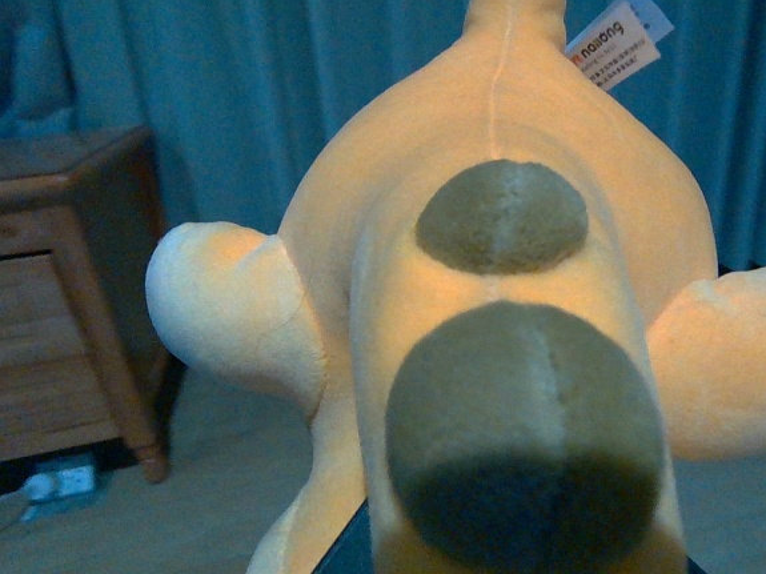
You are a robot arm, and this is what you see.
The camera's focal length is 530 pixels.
The stubby limb at pixel 225,294 is approximately 1.5 inches in width.
The stubby limb at pixel 225,294 sits 4.8 inches from the camera.
Measured from the camera, the white power strip at pixel 55,480 is 32.3 inches away.
